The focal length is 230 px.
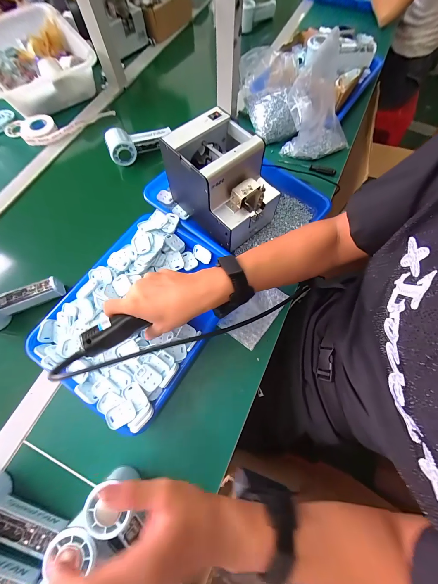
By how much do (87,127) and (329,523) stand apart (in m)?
0.887

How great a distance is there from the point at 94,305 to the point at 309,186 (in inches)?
19.74

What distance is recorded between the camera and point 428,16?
0.795 m

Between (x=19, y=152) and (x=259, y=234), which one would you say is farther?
(x=19, y=152)

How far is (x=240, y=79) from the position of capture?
56.2 cm

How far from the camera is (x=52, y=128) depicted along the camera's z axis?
0.573m

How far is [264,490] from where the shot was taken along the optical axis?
0.291m

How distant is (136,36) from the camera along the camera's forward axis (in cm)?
66.7

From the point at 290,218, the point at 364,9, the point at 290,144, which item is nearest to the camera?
the point at 290,218

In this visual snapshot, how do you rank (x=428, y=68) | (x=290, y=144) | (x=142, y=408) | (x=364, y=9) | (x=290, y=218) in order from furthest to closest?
(x=428, y=68) → (x=364, y=9) → (x=290, y=144) → (x=290, y=218) → (x=142, y=408)

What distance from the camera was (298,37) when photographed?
64.2 centimetres

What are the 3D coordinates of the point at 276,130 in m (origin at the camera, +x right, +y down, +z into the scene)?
(0.134, -0.379, 0.550)

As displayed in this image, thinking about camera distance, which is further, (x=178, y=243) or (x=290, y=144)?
(x=290, y=144)

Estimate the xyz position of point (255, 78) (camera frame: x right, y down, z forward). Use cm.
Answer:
(9.0, -52.3, 57.3)

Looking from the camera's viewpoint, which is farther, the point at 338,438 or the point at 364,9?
the point at 364,9

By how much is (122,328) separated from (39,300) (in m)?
0.210

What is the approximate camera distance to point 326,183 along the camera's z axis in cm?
53.2

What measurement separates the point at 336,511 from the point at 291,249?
1.047ft

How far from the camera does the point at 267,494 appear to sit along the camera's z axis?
286 mm

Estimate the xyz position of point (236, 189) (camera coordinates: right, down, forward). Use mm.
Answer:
(30, -173, 396)

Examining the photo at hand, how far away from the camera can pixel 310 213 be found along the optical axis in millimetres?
508

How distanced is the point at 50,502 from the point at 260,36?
53.74 inches

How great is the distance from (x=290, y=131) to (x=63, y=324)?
0.644 metres
